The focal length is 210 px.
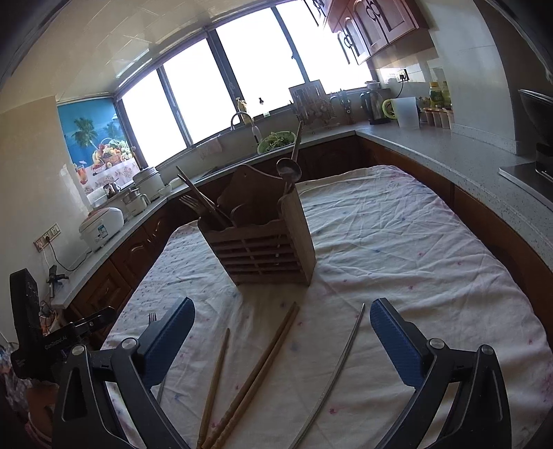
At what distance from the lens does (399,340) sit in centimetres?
7.3

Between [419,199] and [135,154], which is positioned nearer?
[419,199]

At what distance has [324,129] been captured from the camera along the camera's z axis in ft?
4.74

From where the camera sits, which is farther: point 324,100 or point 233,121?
point 233,121

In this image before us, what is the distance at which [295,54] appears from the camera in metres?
1.41

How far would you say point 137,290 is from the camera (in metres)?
0.48

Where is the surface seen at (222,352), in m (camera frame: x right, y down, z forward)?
(-0.080, 0.158, 0.254)

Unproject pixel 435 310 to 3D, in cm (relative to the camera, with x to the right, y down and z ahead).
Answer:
(18.3, 8.7, 19.3)

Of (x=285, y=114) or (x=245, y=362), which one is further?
(x=285, y=114)

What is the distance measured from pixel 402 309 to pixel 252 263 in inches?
8.76

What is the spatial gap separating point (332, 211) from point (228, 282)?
0.27 metres

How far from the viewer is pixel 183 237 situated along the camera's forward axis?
68.7 centimetres

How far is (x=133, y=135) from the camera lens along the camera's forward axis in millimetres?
1832

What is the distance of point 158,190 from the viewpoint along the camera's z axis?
5.397ft

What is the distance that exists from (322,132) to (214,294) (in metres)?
1.36

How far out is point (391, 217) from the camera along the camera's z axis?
376 millimetres

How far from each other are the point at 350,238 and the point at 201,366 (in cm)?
32.3

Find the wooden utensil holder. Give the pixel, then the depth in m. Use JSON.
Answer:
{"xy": [263, 249], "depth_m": 0.300}
